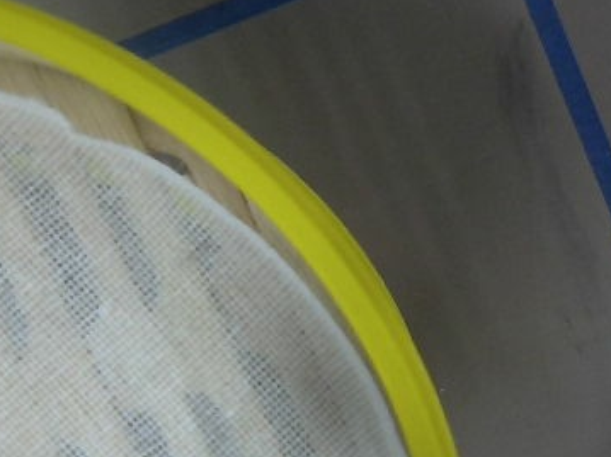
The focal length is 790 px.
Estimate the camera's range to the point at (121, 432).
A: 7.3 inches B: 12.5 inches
A

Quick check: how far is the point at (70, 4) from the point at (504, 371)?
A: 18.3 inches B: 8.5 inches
B

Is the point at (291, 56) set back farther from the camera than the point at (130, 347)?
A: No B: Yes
B

